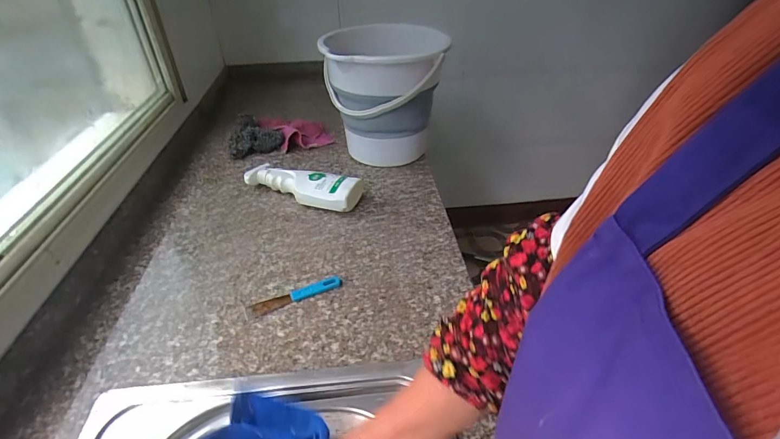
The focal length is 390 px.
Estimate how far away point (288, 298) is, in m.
0.562
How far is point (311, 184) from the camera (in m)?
0.734
